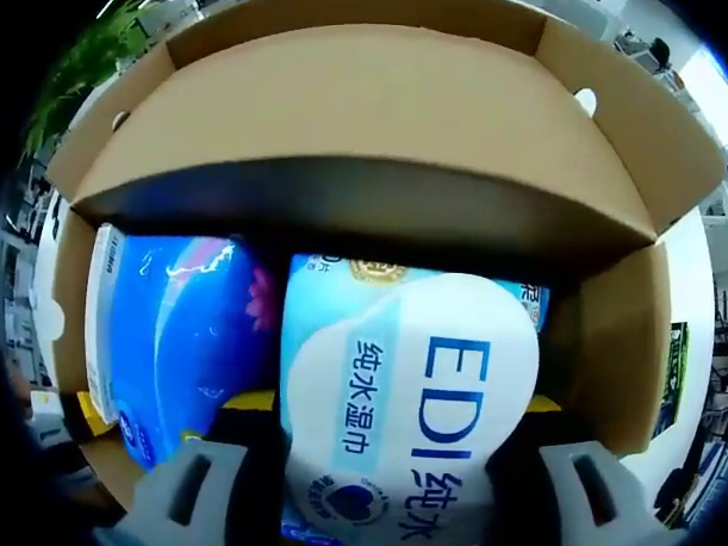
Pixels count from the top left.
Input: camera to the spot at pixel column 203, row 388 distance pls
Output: 7.4 cm
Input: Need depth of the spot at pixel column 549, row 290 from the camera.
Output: 7.8 cm
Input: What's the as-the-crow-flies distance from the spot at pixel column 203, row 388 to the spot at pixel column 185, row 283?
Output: 4.0 cm
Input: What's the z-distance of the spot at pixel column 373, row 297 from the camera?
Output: 8.1 cm
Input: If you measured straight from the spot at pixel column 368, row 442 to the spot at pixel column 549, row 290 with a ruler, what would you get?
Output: 8.5 cm
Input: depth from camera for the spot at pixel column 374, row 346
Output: 7.2 cm
